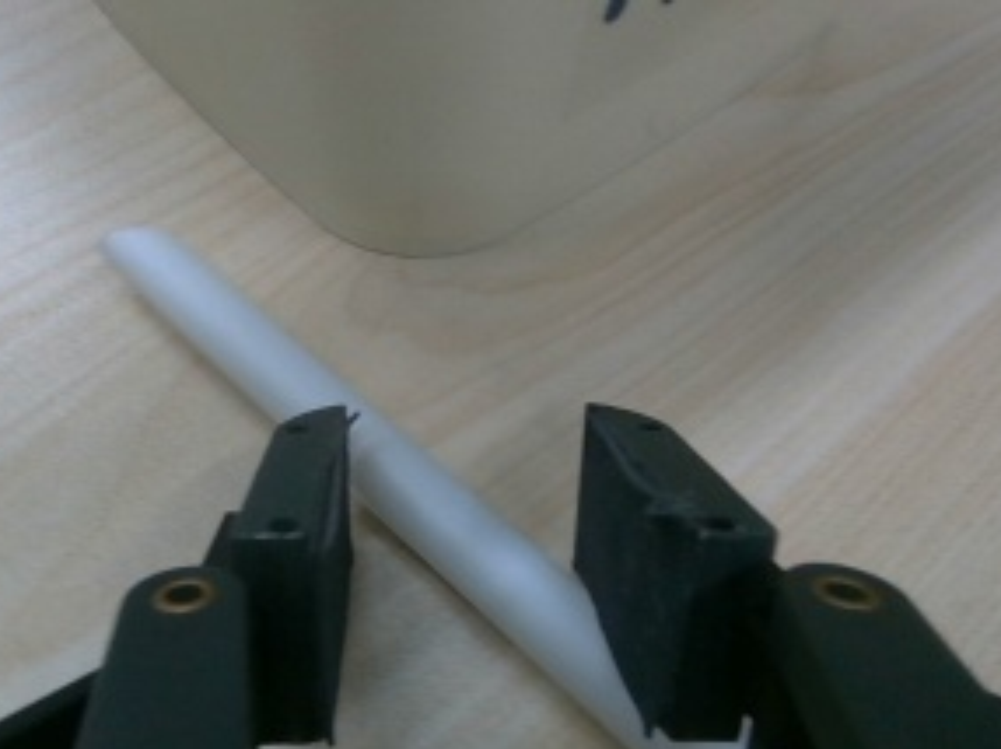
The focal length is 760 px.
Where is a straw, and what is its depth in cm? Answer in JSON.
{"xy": [439, 509], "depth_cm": 10.9}
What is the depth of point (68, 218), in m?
0.14
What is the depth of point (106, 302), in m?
0.13
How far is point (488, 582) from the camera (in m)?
0.10
